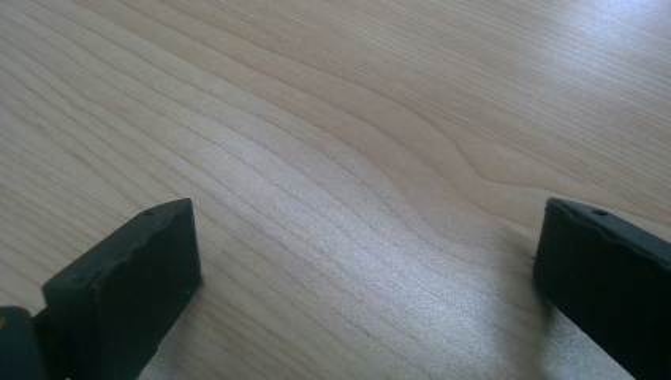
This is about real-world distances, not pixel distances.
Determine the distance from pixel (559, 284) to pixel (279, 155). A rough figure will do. 0.09 m
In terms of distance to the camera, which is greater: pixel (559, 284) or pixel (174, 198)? pixel (174, 198)
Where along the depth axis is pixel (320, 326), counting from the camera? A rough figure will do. 0.09 m
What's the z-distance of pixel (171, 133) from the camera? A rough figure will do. 0.12 m
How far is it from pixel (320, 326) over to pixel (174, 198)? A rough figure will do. 0.06 m
